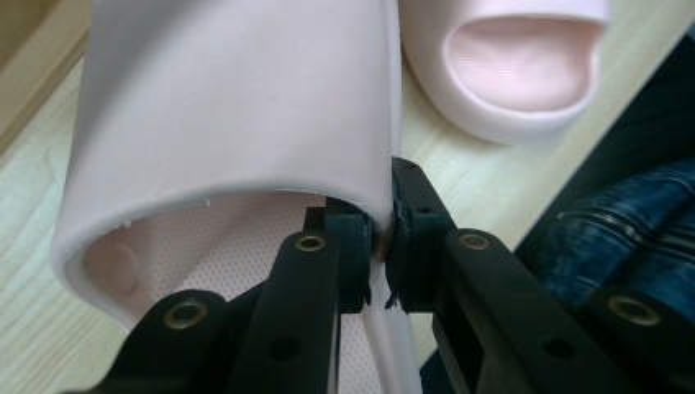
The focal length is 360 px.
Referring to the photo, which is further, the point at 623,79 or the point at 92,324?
the point at 623,79

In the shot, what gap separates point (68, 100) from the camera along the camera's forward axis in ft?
0.665

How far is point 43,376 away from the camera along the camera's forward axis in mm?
210

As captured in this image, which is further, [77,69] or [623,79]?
[623,79]

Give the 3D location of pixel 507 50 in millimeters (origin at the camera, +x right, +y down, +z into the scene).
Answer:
(91, -84, 202)

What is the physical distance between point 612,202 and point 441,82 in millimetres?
188

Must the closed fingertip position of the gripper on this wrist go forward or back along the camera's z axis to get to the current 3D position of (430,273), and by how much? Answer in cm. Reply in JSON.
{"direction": "back", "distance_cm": 1.9}

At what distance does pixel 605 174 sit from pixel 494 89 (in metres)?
0.179

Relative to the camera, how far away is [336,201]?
93mm

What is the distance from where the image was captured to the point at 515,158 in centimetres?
23.0

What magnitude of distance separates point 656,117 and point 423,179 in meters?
0.325

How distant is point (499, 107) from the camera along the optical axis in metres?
0.186

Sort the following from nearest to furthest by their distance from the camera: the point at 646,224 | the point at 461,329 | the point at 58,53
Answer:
the point at 461,329, the point at 58,53, the point at 646,224

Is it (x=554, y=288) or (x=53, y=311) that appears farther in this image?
(x=554, y=288)

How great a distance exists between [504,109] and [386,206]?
12.7 cm

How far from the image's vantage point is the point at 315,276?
2.70 inches

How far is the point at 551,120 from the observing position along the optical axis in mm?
191

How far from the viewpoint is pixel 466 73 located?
0.195 metres

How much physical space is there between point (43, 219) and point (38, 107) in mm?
64

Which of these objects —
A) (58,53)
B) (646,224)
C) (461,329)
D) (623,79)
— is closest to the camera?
(461,329)

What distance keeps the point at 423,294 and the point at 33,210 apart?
232 millimetres

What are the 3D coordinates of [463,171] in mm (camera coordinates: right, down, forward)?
(74, -16, 227)

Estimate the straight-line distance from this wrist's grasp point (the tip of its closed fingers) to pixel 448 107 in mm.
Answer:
114

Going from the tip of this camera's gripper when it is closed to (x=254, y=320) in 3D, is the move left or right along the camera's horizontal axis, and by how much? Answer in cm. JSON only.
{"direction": "left", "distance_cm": 2.0}

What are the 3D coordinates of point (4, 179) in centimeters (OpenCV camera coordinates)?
(-19.7, -1.0, 20.2)

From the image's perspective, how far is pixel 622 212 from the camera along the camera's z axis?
0.878 ft

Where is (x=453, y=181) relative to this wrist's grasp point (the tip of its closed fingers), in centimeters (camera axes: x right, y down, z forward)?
(6.3, -0.5, 11.9)
